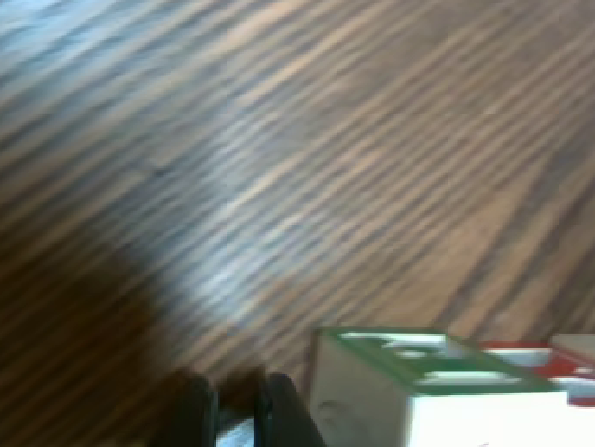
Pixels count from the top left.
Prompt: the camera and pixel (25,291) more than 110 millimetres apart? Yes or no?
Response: no

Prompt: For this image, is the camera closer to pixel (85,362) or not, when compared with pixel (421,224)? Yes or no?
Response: yes

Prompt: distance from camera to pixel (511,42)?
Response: Looking through the camera, pixel (511,42) is about 116 millimetres away.

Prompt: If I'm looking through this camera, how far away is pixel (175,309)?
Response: From where the picture was taken, pixel (175,309) is about 93 millimetres away.

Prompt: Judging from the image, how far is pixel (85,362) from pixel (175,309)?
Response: In the real scene, pixel (85,362) and pixel (175,309) are separated by 17 millimetres, point to point.

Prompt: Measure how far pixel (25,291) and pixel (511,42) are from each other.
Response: From pixel (25,291) to pixel (511,42) it is 102 millimetres.

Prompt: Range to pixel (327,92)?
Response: Pixel (327,92) lies at roughly 100 millimetres from the camera.

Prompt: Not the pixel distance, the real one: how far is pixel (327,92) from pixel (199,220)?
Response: From pixel (327,92) to pixel (199,220) it is 32 millimetres.

